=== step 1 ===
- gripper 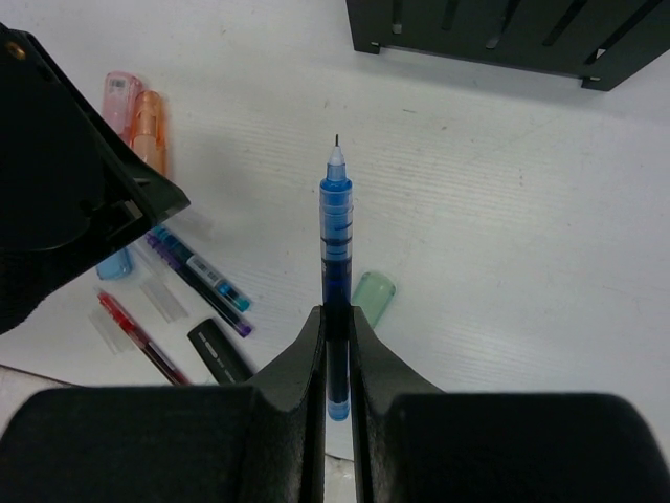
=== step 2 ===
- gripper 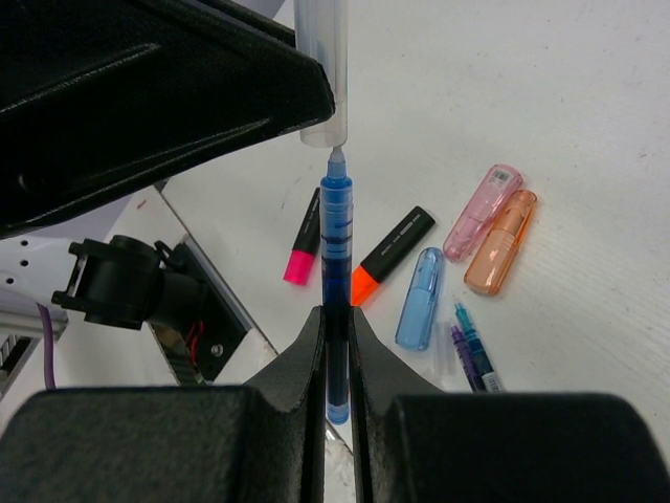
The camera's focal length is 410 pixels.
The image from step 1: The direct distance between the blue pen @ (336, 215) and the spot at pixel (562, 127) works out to 25.8 cm.
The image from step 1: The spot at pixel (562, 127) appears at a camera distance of 29.9 cm.
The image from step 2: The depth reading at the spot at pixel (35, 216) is 9.6 cm.
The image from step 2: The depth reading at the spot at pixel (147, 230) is 62.4 cm.
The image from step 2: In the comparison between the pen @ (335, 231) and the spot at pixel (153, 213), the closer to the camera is the pen @ (335, 231).
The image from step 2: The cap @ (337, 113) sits 10.3 cm from the camera.
